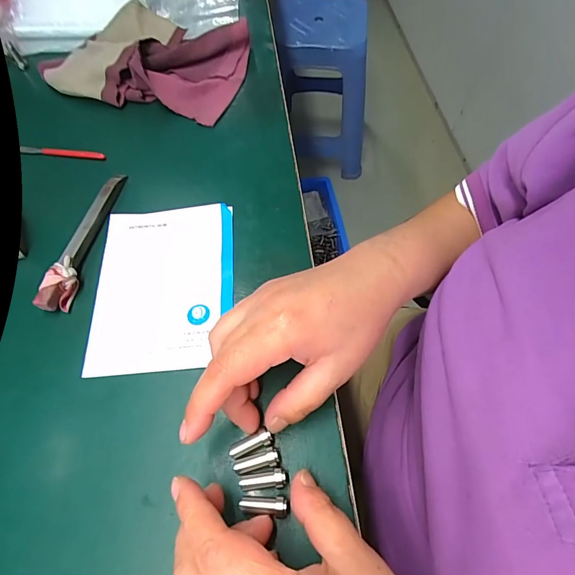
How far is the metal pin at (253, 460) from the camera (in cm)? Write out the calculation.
Edges: (232, 467), (280, 456)
True span ≈ 2.9 cm
Apparent span = √((280 - 232)² + (467 - 456)²) = 49 px
Focal length ≈ 370 px
Distance = focal length · true span / apparent span = 370 · 2.9 / 49 = 21.9 cm
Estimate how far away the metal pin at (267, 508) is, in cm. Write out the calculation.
Edges: (238, 506), (289, 507)
True span ≈ 2.9 cm
Apparent span = √((289 - 238)² + (507 - 506)²) = 51 px
Distance = focal length · true span / apparent span = 370 · 2.9 / 51 = 21.0 cm
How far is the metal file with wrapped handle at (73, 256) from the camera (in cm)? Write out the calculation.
Edges: (110, 178), (52, 311)
True span ≈ 12.0 cm
Apparent span = √((110 - 52)² + (311 - 178)²) = 145 px
Distance = focal length · true span / apparent span = 370 · 12.0 / 145 = 30.6 cm
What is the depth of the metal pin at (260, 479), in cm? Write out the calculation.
Edges: (238, 482), (288, 478)
True span ≈ 2.9 cm
Apparent span = √((288 - 238)² + (482 - 478)²) = 50 px
Distance = focal length · true span / apparent span = 370 · 2.9 / 50 = 21.5 cm
